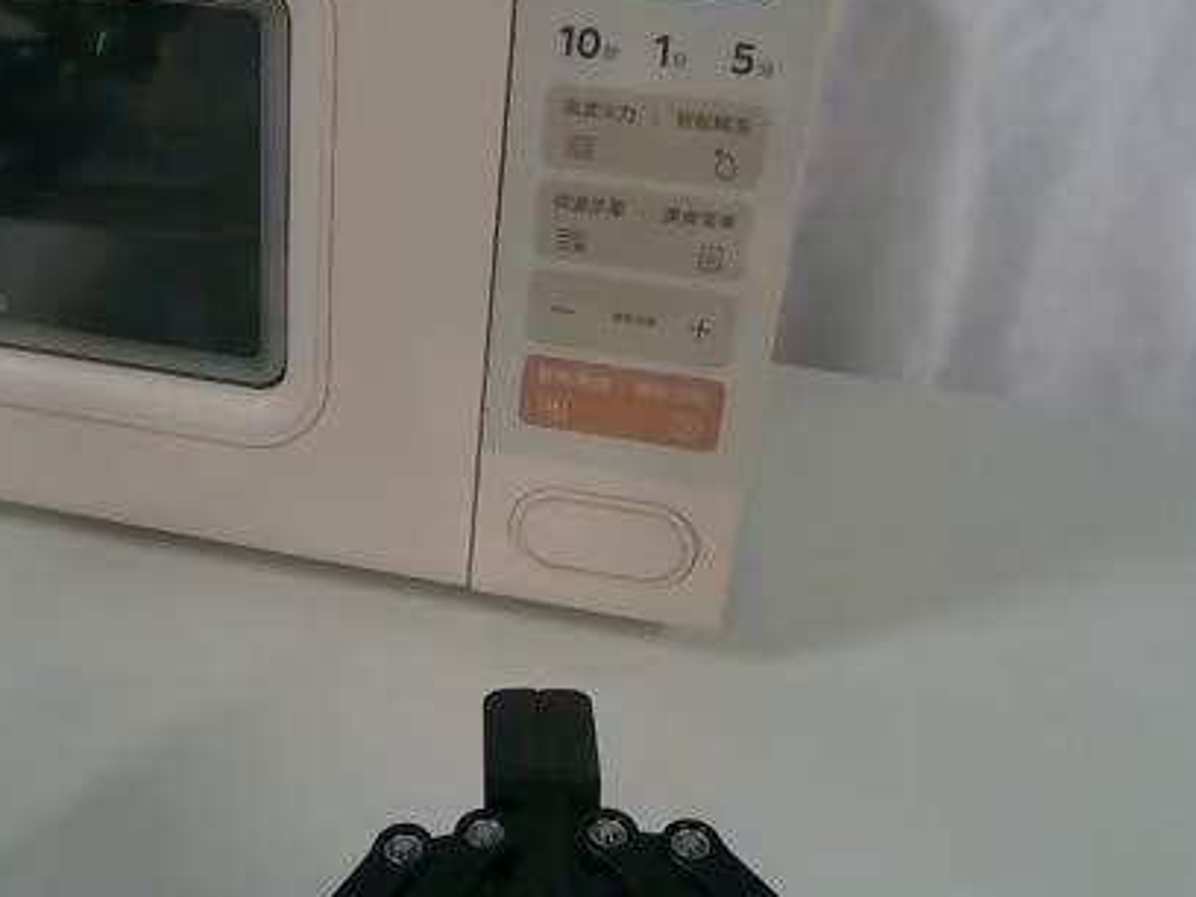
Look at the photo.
The estimate for the length of the button is 5.8 cm.
The z-distance from the camera to the button is 35.8 cm.
